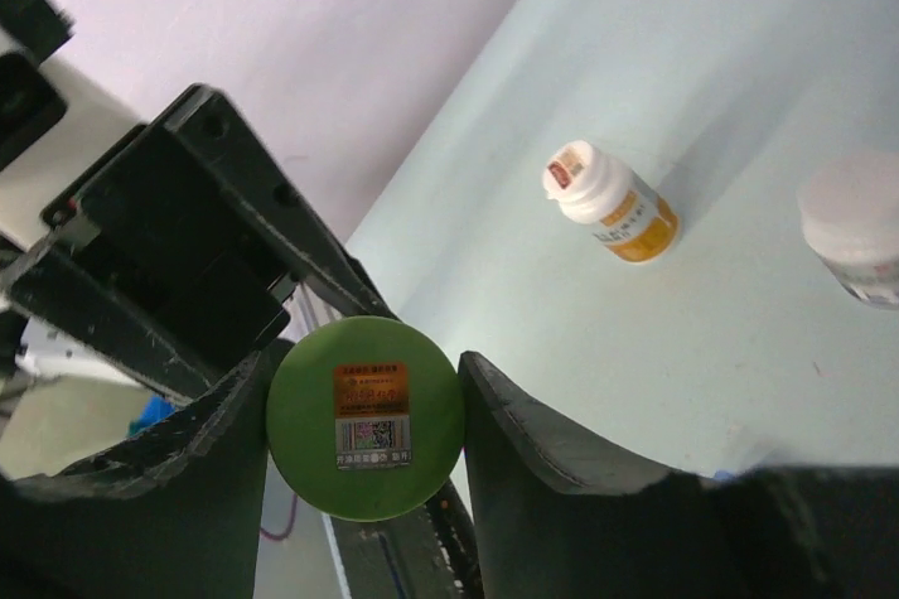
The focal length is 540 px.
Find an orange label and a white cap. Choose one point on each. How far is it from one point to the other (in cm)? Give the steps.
Orange label: at (368, 383), depth ≈ 13.0 cm
White cap: at (851, 194), depth ≈ 23.6 cm
Difference in the image plane ≈ 22.2 cm
Depth difference = 23.6 − 13.0 = 10.6 cm
Total distance = √(difference in the image plane² + depth difference²) = √(22.2² + 10.6²) = 24.6 cm
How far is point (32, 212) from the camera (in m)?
0.179
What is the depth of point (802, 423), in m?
0.289
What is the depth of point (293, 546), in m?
0.605
